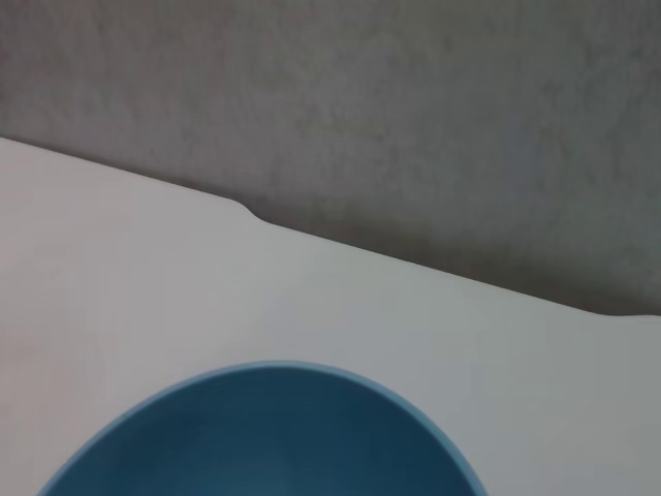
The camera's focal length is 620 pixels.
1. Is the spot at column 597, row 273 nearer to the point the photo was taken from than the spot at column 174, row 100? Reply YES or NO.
YES
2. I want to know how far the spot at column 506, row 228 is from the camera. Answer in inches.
Somewhere near 21.1 inches.
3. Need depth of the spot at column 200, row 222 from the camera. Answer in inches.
Somewhere near 23.8 inches.
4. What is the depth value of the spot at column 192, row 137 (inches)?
Somewhere near 25.8 inches.
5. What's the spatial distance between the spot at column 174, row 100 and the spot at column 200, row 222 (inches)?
Best guess: 5.4 inches.
